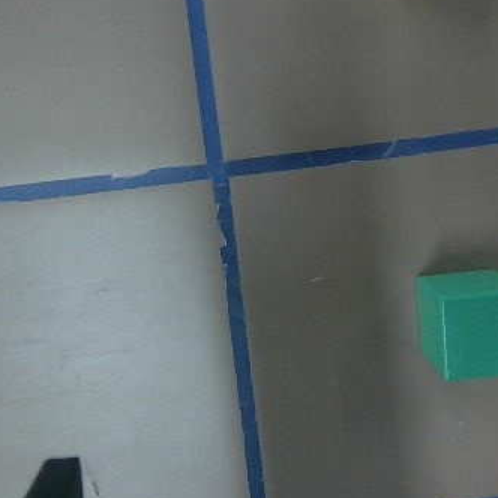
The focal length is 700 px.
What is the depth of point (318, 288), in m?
0.430
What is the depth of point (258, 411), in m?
0.443
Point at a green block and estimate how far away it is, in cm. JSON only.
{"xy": [473, 314], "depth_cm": 38.2}
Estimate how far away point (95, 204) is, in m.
0.418
